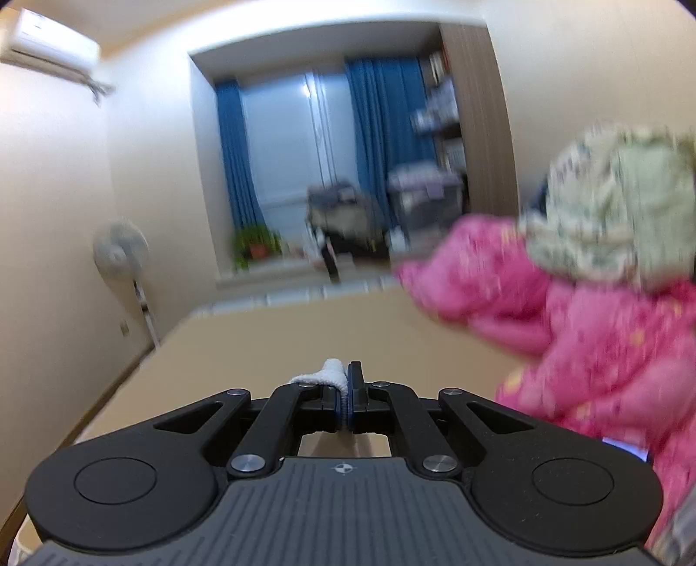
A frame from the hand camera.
Quick one: depth of the surface at [252, 102] in metres? Number only.
=> 2.45
Quick one: depth of the surface at [122, 142] in metres? Number only.
=> 1.81
Quick one: depth of the surface at [166, 79] in metres? Number only.
=> 1.72
Quick one: depth of the surface at [342, 40] in metres? Number only.
=> 2.03
